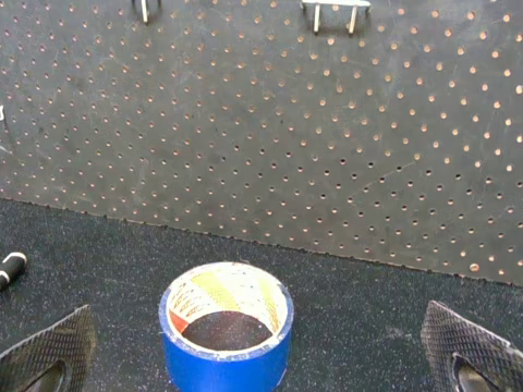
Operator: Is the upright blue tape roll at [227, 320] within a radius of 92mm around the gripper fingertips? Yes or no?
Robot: No
